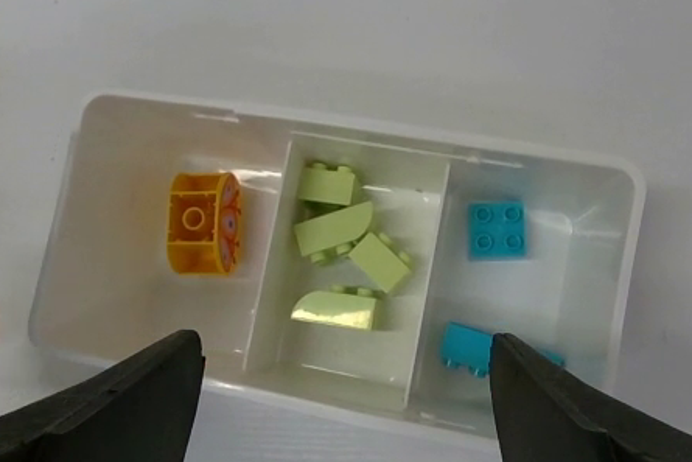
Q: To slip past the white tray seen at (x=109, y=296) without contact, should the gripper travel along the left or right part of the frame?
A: right
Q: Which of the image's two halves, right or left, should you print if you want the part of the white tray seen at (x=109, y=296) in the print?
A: left
